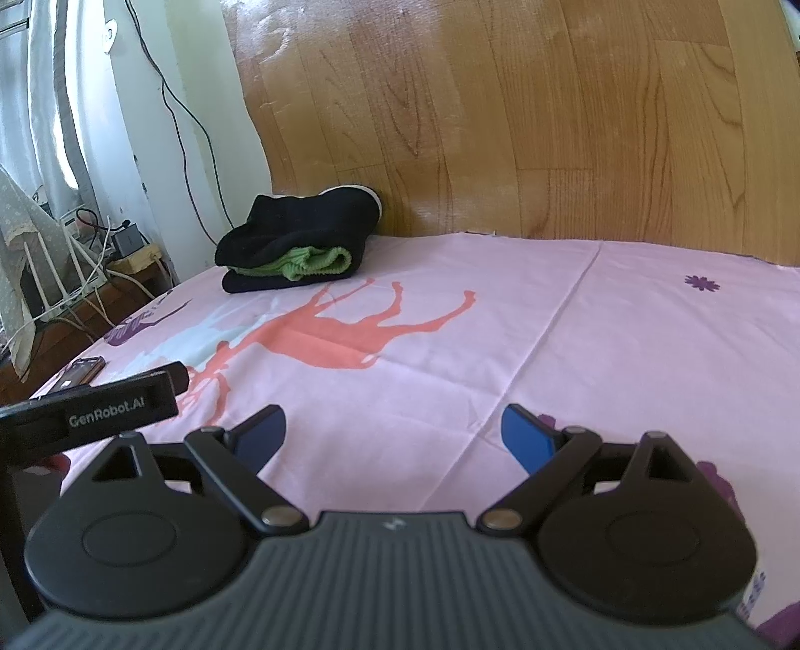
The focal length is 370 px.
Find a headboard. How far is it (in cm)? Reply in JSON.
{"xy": [623, 120], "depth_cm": 23.3}
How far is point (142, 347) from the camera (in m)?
0.332
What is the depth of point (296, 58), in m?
0.406
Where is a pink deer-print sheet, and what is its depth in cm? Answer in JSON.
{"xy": [393, 371], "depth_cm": 20.9}
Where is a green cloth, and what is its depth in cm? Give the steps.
Pixel: (309, 260)
Edge pixels: (288, 251), (293, 281)
Size in the image = √((293 - 288)² + (281 - 251)²) = 30 px
Real size ≈ 3.0 cm
Depth = focal length · real size / size in the image = 370 · 3.0 / 30 = 37.0 cm
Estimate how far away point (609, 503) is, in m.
0.058
